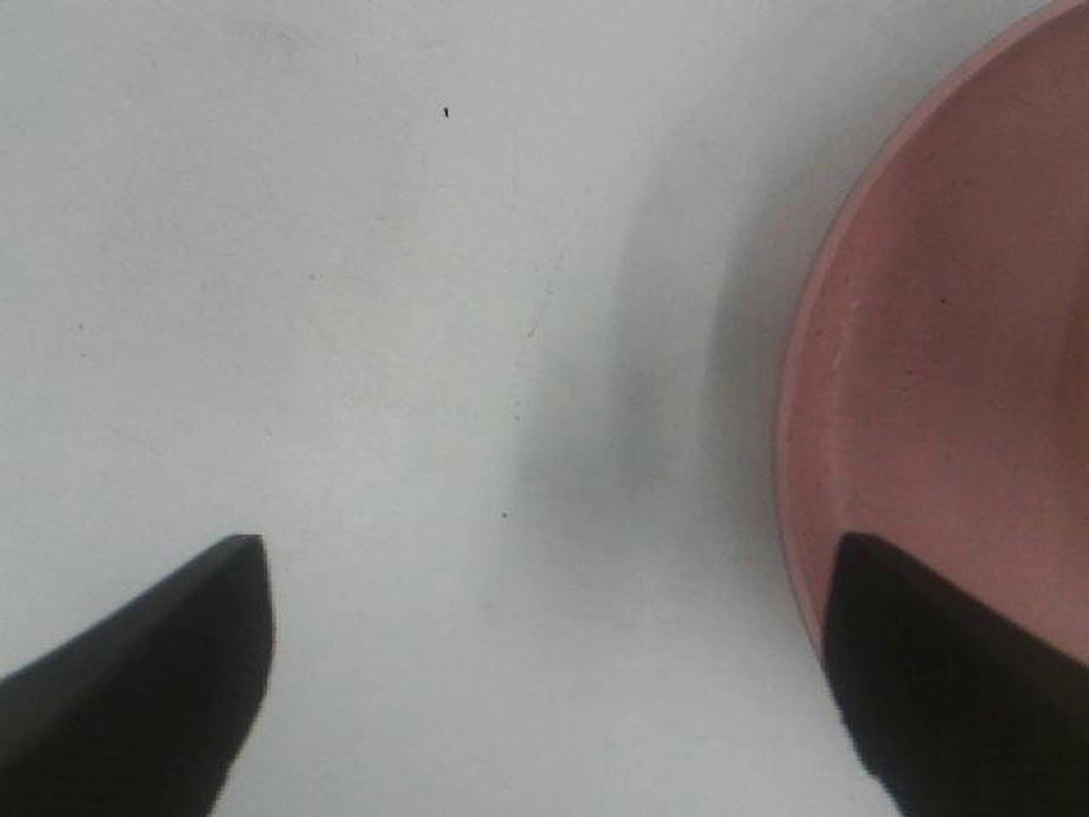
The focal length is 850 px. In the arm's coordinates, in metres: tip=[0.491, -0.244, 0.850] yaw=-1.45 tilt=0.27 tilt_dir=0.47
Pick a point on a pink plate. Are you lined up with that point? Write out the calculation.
Pink plate: at (953, 341)
Where the gripper would land: (571, 459)
Offset right in the picture ~ 0.091 m
Offset up in the picture ~ 0.031 m
Picture right, in the arm's axes = (cos(yaw), sin(yaw)) = (cos(-1.45), sin(-1.45)) = (0.121, -0.993)
Picture up, in the arm's axes = (-sin(yaw), cos(yaw)) = (0.993, 0.121)
Move = offset right * picture right + offset up * picture up = 0.091 * (0.121, -0.993) + 0.031 * (0.993, 0.121) = (0.042, -0.087) m
New position = tip + move = (0.491, -0.244) + (0.042, -0.087) = (0.533, -0.331) m
Length of the move = sqrt(0.042**2 + (-0.087)**2) = 0.097 m
Lined up (within 0.02 m)? 0.097 >= 0.02, so no
